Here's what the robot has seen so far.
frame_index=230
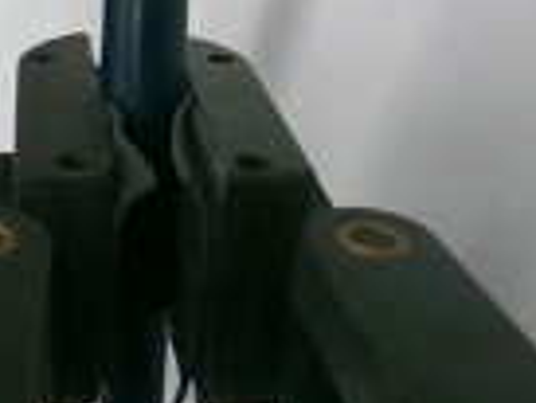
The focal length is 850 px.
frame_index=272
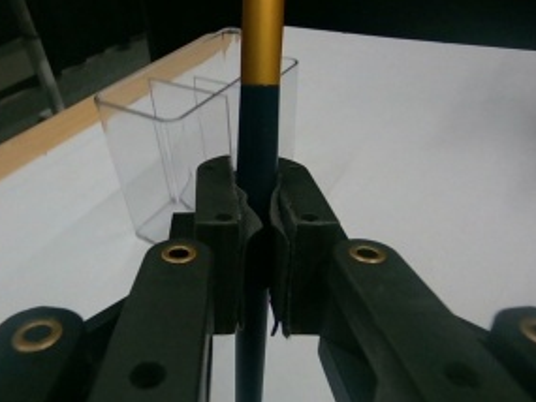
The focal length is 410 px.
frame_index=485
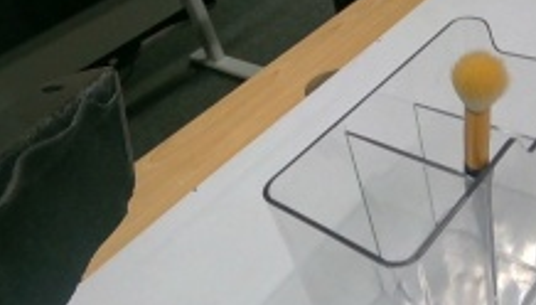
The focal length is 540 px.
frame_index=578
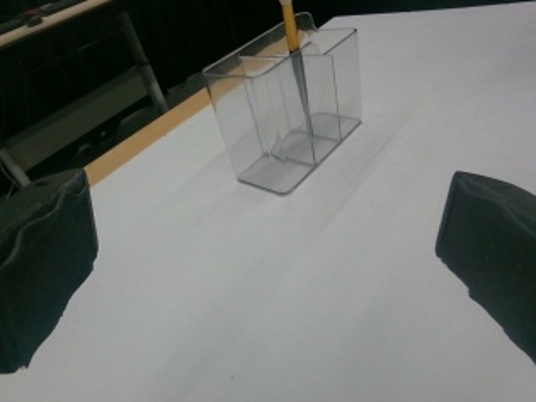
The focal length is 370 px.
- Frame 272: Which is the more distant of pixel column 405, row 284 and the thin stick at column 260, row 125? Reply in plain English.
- I'd go with the thin stick at column 260, row 125.
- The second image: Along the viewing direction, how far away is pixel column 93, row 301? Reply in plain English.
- About 232 mm from the camera.
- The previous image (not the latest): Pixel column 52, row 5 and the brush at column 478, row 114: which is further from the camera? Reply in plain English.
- Pixel column 52, row 5 sits farther back.
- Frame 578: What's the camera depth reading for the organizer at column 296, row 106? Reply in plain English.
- Around 277 mm.
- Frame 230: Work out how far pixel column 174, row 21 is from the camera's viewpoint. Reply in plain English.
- Somewhere near 89 mm.
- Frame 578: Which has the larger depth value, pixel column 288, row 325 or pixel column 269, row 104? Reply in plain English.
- pixel column 269, row 104
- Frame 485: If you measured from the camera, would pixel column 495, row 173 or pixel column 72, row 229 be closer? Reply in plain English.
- That would be pixel column 72, row 229.
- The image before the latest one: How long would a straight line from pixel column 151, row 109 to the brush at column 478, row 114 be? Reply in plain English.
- Estimated: 1797 mm.
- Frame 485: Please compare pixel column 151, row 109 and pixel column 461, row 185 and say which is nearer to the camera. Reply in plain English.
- Going with pixel column 461, row 185.
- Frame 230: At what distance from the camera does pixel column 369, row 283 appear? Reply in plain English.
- It's about 67 mm away.
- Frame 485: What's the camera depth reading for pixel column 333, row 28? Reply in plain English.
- 526 mm or so.
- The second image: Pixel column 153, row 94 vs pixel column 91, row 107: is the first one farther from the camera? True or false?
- false
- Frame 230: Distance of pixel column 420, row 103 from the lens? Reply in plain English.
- Looks like 130 mm.
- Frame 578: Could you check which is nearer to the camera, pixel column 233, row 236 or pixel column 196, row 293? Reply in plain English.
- Pixel column 196, row 293.
